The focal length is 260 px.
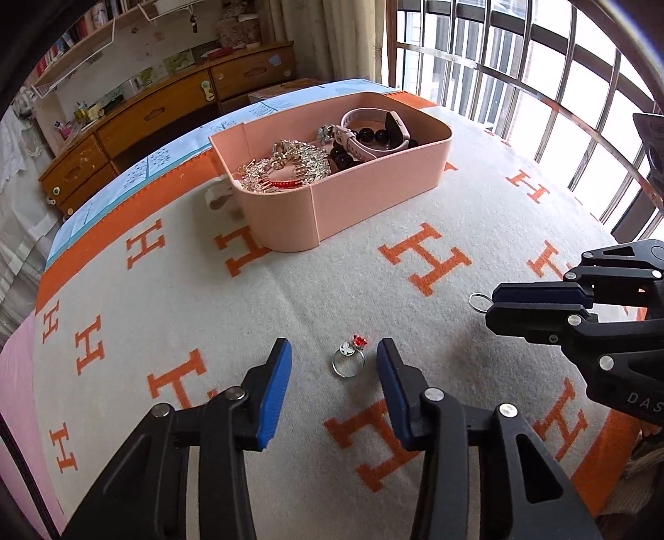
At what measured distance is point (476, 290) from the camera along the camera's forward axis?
141 mm

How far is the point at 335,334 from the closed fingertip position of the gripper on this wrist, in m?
0.009

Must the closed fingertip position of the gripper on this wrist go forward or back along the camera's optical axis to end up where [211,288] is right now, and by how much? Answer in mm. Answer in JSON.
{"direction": "forward", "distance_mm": 25}

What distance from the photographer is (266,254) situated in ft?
0.546

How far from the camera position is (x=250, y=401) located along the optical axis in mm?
74

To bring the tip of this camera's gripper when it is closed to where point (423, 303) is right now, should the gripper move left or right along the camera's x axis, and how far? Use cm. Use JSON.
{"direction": "right", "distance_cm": 5.3}

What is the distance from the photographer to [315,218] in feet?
0.486

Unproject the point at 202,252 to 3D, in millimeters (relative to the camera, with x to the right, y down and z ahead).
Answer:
(-96, -22, 173)

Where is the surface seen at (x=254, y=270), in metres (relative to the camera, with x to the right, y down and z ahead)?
(-0.049, -0.007, 0.160)

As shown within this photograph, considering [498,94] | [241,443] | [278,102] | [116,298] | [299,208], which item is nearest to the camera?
[241,443]

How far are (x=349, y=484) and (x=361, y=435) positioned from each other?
0.027m

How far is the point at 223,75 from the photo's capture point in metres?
0.656

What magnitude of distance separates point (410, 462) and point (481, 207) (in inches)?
7.51

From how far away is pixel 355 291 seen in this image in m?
0.147

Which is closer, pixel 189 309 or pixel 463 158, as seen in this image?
pixel 189 309

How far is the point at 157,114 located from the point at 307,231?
0.989m

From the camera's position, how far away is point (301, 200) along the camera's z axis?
0.425 feet

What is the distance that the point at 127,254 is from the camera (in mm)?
183

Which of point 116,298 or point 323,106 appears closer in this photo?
point 116,298

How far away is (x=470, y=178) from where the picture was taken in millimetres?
198

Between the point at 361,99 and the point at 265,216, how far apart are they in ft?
0.623

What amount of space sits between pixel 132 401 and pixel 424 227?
23.4 centimetres

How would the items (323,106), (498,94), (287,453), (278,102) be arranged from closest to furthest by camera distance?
1. (287,453)
2. (323,106)
3. (278,102)
4. (498,94)

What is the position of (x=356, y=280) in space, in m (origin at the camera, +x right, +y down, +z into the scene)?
(0.015, -0.001, 0.151)

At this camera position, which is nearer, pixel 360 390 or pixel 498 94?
pixel 360 390

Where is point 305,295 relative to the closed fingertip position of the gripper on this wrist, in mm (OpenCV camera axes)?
(-14, -27, 18)

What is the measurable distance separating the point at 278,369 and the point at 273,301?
60 mm
